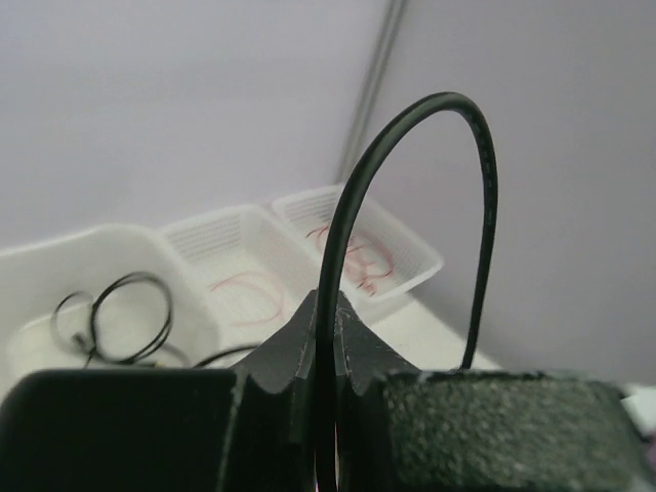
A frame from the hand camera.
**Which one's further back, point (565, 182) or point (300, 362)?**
Point (565, 182)

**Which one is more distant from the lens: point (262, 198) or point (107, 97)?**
Point (262, 198)

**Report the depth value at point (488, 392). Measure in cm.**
3.3cm

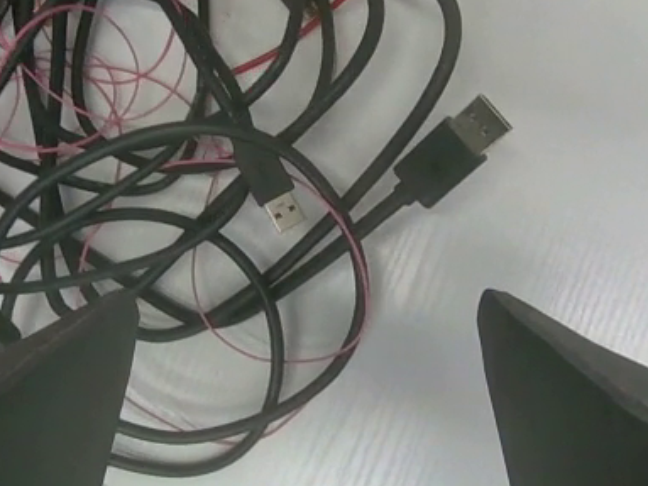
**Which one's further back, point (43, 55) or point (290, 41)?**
Point (43, 55)

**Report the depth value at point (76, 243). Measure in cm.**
30.2cm

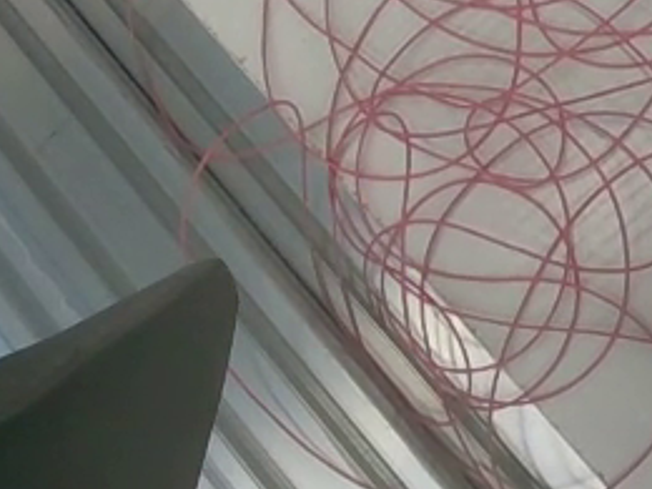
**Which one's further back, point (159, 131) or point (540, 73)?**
Point (159, 131)

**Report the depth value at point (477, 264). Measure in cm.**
32.2cm

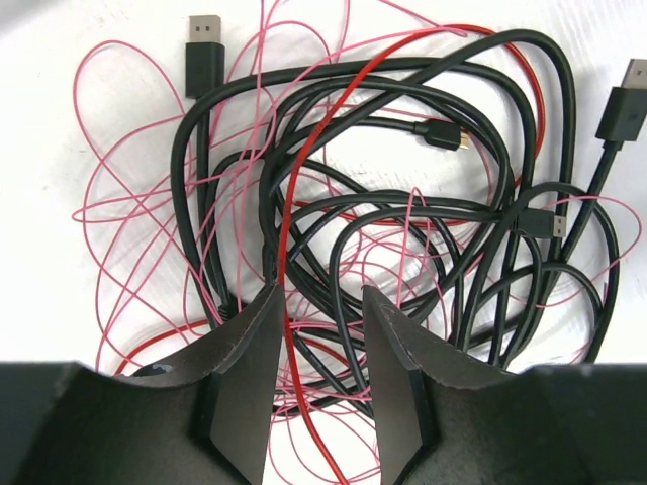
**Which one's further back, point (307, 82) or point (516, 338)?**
Point (516, 338)

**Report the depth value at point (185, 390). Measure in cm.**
5.1cm

